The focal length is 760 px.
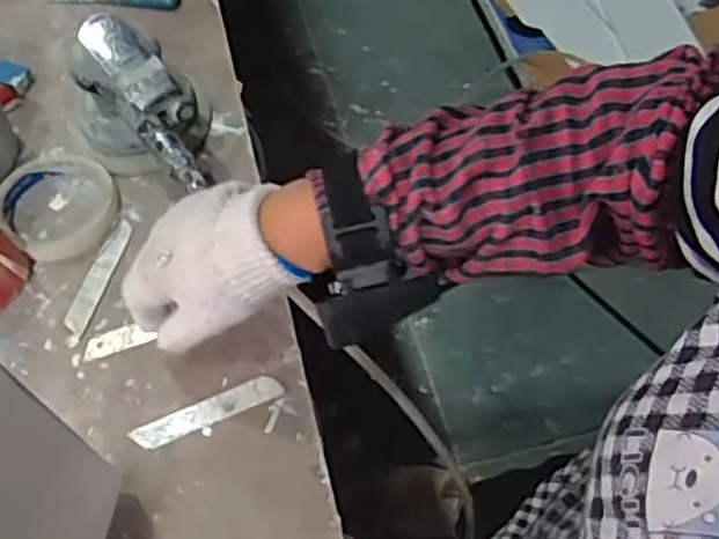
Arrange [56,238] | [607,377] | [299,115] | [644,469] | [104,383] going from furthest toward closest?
[299,115] > [607,377] > [56,238] > [104,383] > [644,469]

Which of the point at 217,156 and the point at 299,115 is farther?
the point at 299,115

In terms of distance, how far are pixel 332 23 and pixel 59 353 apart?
1642mm

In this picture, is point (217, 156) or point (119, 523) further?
point (217, 156)

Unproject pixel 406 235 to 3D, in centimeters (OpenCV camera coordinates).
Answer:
(2.6, -1.8, 41.1)

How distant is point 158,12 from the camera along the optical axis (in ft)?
2.35

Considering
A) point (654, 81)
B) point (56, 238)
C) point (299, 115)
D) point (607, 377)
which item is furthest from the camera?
point (299, 115)

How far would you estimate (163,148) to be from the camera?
1.799ft

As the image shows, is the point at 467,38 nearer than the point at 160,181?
No

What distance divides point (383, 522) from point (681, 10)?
135.5 cm

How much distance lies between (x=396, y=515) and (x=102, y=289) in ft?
2.75

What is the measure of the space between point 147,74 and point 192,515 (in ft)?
1.03

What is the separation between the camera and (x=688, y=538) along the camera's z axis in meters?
0.24

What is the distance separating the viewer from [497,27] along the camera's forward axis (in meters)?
1.76

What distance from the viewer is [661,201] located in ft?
1.20

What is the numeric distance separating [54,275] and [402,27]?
1.62 meters

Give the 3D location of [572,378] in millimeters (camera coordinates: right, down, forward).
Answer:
(397, 204, 1414)

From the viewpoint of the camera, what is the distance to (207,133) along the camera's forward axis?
0.64 m

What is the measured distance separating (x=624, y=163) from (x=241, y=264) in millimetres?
207

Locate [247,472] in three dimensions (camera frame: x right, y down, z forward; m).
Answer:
(-0.072, 0.130, 0.486)

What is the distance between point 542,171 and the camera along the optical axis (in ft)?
1.30

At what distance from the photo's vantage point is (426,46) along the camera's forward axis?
199.5 cm

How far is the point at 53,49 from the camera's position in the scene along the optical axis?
0.70 meters
